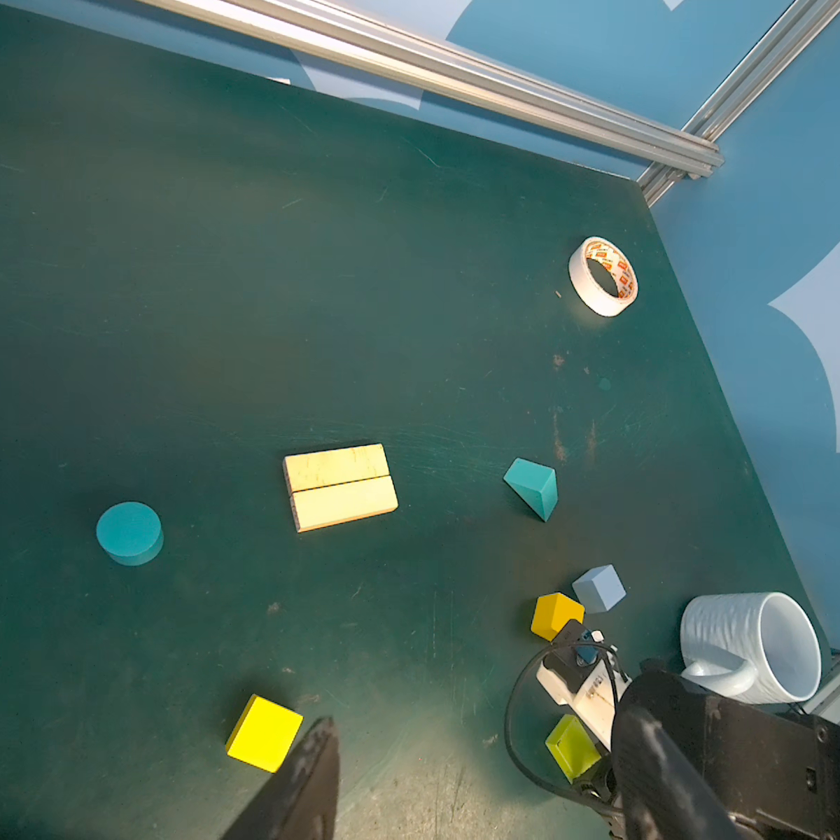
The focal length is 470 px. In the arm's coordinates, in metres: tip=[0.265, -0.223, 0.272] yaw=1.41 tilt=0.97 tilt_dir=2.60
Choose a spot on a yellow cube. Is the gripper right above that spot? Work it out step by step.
Yellow cube: at (267, 727)
Where the gripper would land: (287, 706)
Offset right in the picture ≈ -0.010 m
Offset up in the picture ≈ -0.011 m
Picture right, in the arm's axes = (cos(yaw), sin(yaw)) = (cos(1.41), sin(1.41)) = (0.160, 0.987)
Picture up, in the arm's axes = (-sin(yaw), cos(yaw)) = (-0.987, 0.160)
Move = offset right × picture right + offset up × picture up = -0.010 × (0.160, 0.987) + (-0.011) × (-0.987, 0.160) = (0.009, -0.012) m
New position = tip + move = (0.265, -0.223) + (0.009, -0.012) = (0.274, -0.235) m
Length of the move = √(0.009² + (-0.012)²) = 0.015 m
Lined up (within 0.02 m)? 0.015 < 0.02, so yes
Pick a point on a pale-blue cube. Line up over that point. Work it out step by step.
Pale-blue cube: at (598, 590)
Where the gripper would land: (287, 706)
Offset right in the picture ≈ 0.250 m
Offset up in the picture ≈ 0.080 m
Picture right, in the arm's axes = (cos(yaw), sin(yaw)) = (cos(1.41), sin(1.41)) = (0.160, 0.987)
Picture up, in the arm's axes = (-sin(yaw), cos(yaw)) = (-0.987, 0.160)
Move = offset right × picture right + offset up × picture up = 0.250 × (0.160, 0.987) + 0.080 × (-0.987, 0.160) = (-0.039, 0.260) m
New position = tip + move = (0.265, -0.223) + (-0.039, 0.260) = (0.226, 0.037) m
Length of the move = √((-0.039)² + 0.260²) = 0.263 m
Lined up already (within 0.02 m)? 0.263 ≥ 0.02, so no
